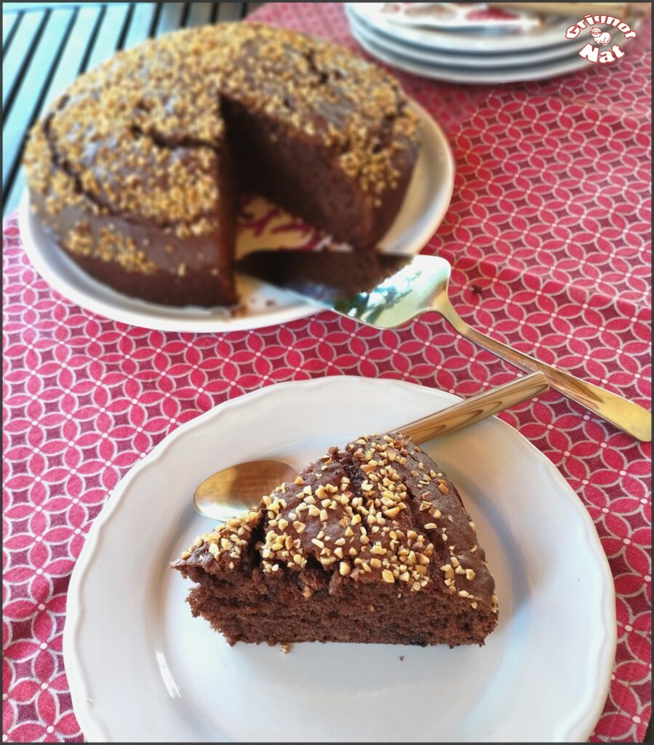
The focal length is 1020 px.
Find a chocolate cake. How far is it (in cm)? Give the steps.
Location: (209, 148)
Endpoints: (30, 193), (415, 113)
Apparent span = sqrt((415 - 30)**2 + (193 - 113)**2) = 393 px
Actual span ~ 23.9 cm
Distance = focal length * actual span / apparent span = 1020 * 23.9 / 393 = 62.0 cm
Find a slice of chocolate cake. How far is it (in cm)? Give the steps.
Location: (348, 556)
Endpoints: (174, 567), (478, 546)
Apparent span = sqrt((478 - 174)**2 + (567 - 546)**2) = 305 px
Actual span ~ 13.1 cm
Distance = focal length * actual span / apparent span = 1020 * 13.1 / 305 = 43.8 cm
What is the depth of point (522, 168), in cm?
57.0
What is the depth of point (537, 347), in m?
0.52
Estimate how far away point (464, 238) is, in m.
0.56
